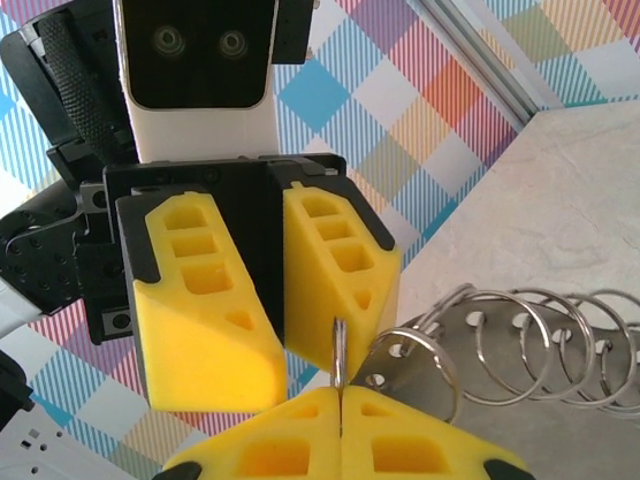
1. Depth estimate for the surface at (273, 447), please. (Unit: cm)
Around 7.1 cm.
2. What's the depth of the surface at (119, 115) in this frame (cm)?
Around 20.0 cm.
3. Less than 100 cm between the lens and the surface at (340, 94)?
Yes.
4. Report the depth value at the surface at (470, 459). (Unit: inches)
Around 2.4 in.
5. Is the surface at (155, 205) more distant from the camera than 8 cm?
Yes.
